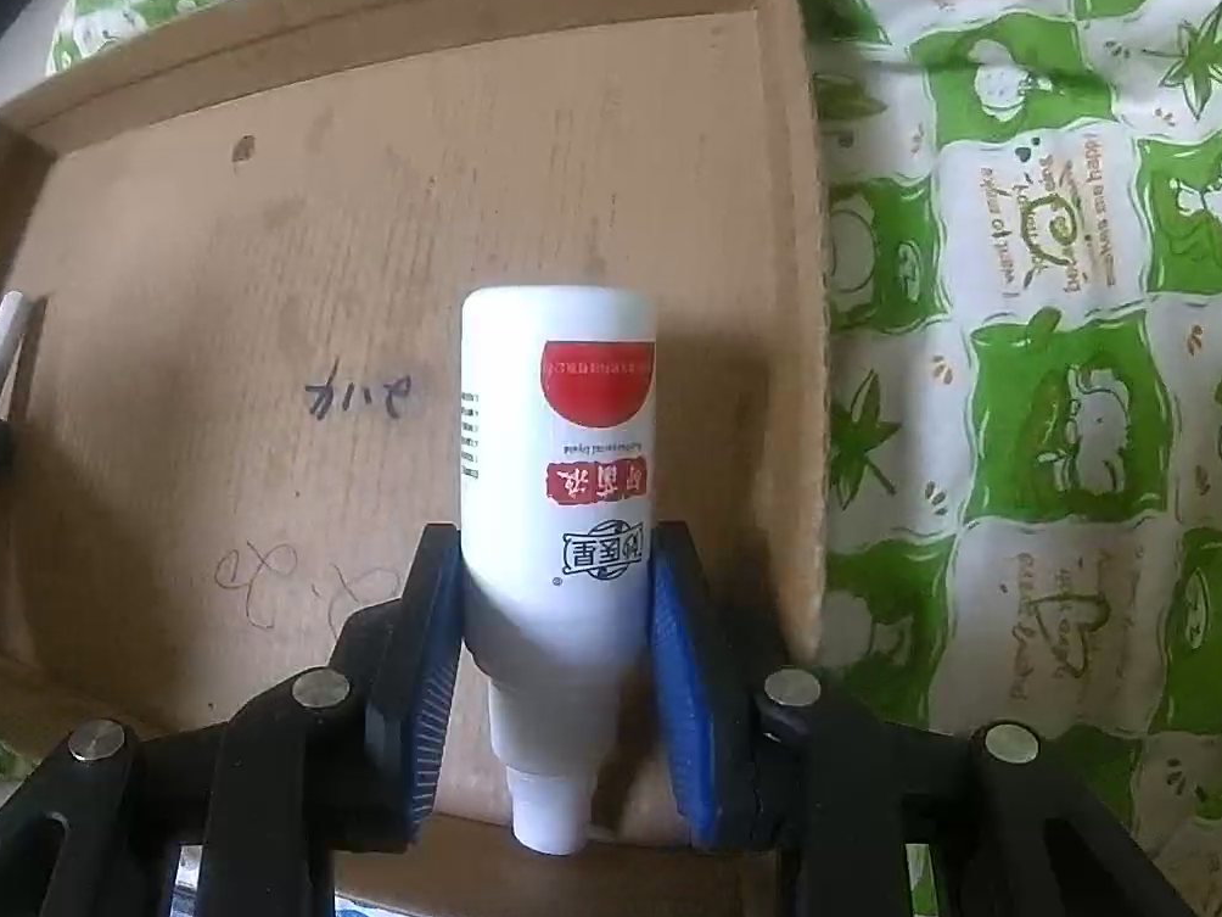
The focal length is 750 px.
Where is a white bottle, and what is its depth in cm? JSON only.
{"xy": [555, 367], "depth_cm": 9.7}
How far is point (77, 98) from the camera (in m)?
0.223
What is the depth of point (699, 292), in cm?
15.0
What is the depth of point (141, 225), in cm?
21.7
